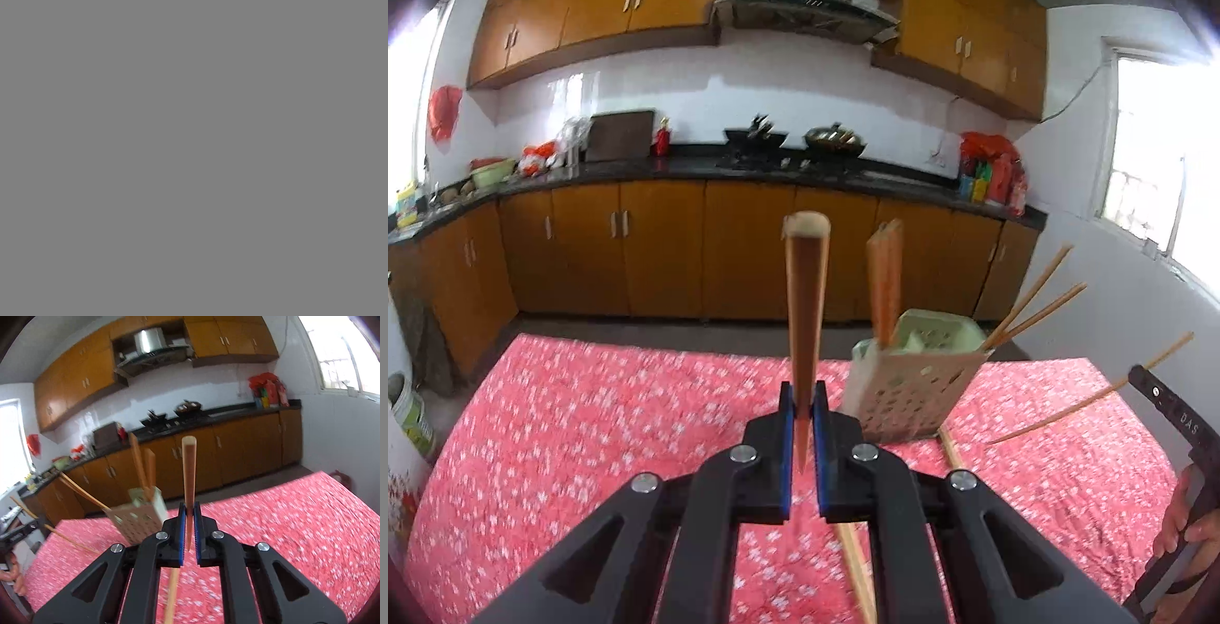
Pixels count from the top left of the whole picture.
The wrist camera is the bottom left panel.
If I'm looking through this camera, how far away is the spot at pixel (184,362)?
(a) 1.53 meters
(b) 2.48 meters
(a)
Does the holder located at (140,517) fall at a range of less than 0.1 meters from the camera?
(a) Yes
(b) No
(b)
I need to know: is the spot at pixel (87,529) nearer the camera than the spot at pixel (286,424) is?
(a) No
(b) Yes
(b)
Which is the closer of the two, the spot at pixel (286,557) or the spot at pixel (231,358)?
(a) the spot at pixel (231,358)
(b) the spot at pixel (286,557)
(b)
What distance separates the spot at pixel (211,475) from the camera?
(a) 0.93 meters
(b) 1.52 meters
(b)
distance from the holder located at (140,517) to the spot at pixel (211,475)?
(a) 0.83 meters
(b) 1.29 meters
(b)
